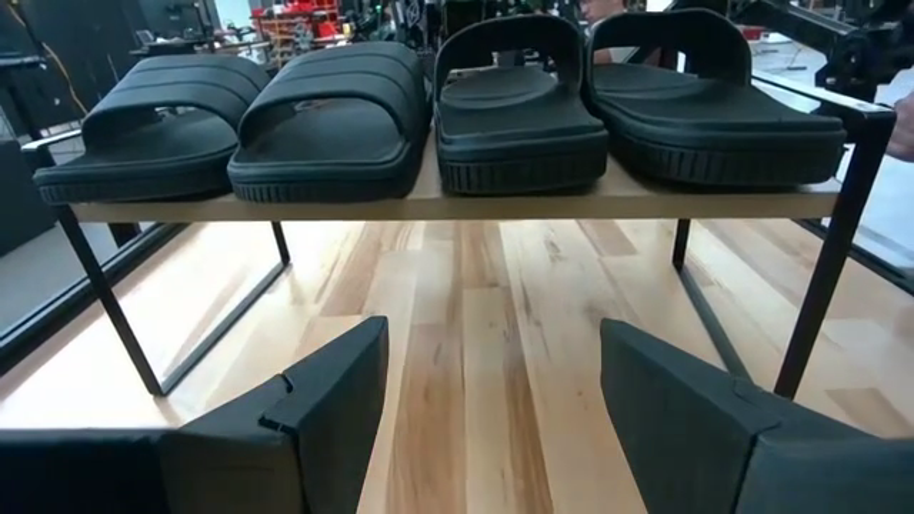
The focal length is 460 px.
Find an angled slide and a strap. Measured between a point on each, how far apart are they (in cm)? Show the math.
Angled slide: pixel (521, 136), depth ≈ 19.9 cm
Strap: pixel (544, 33), depth ≈ 29.1 cm
Gap in the image plane ≈ 9.4 cm
Depth gap = 29.1 − 19.9 = 9.2 cm
Distance = √(gap in the image plane² + depth gap²) = √(9.4² + 9.2²) = 13.2 cm
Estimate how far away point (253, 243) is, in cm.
55.1
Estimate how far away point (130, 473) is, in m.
0.034
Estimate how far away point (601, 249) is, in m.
0.478
